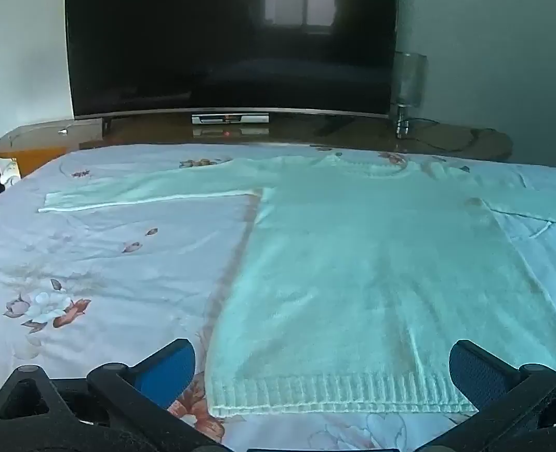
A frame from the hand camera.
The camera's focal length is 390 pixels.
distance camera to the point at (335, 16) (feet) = 3
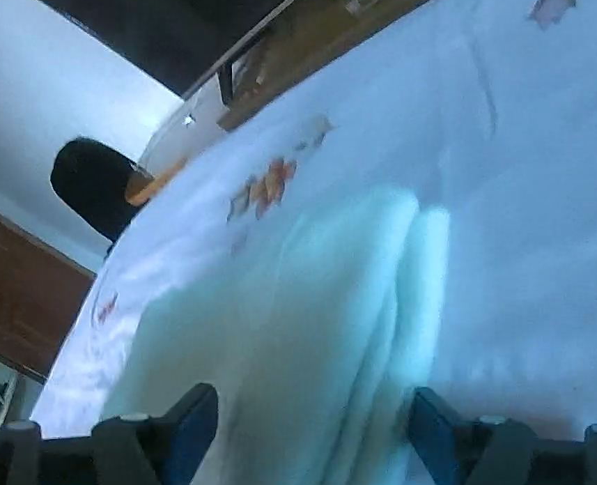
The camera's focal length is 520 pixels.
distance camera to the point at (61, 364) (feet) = 2
